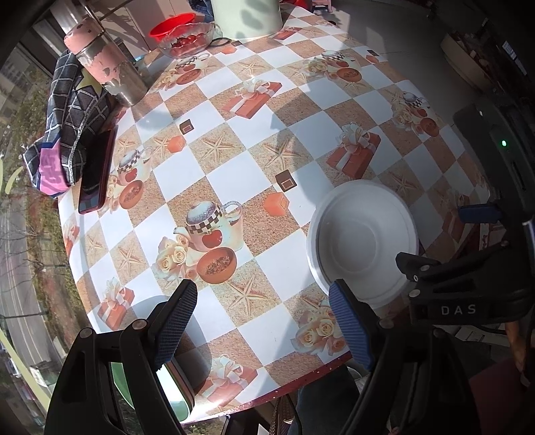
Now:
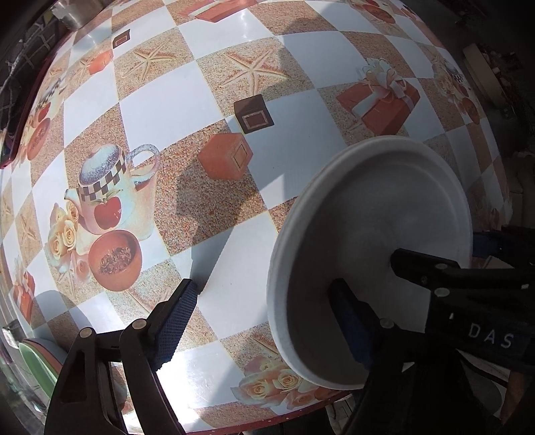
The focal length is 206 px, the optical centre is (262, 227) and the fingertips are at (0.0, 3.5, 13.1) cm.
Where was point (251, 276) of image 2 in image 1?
[296, 261]
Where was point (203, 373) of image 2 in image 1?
[273, 329]
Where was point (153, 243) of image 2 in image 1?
[243, 251]
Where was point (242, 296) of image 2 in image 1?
[293, 273]
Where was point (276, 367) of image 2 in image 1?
[317, 318]
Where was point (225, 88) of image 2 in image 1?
[269, 167]
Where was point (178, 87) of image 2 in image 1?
[242, 168]
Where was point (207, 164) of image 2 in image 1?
[268, 209]
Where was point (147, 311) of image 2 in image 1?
[240, 291]
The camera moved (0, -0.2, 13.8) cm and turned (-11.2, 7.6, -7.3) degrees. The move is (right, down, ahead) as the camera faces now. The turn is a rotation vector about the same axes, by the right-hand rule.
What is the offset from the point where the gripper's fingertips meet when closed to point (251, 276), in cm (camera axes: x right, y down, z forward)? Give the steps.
Same point in image 1: (296, 261)
Lens distortion: too large to triangulate
Depth by eye ≈ 13.2 cm
Right of the camera = (x - centre x) * depth / focal length = (251 - 262) * 13.2 / 206 = -0.7 cm
Down from the camera = (y - centre y) * depth / focal length = (276 - 227) * 13.2 / 206 = 3.1 cm
From the fingertips = (right, down, depth) - fingertips = (-0.7, 3.1, 13.2) - (0.0, 3.5, 13.1) = (-0.7, -0.4, 0.1) cm
Would closing now pinch that exact spot? yes
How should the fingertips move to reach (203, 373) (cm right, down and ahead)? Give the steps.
Same point in image 1: (273, 329)
Lens distortion: too large to triangulate
Depth by eye ≈ 13.3 cm
Right of the camera ≈ -4.8 cm
Down from the camera ≈ 11.9 cm
From the fingertips = (right, down, depth) - fingertips = (-4.8, 11.9, 13.3) - (0.0, 3.5, 13.1) = (-4.8, 8.4, 0.2) cm
Would closing now pinch that exact spot? no
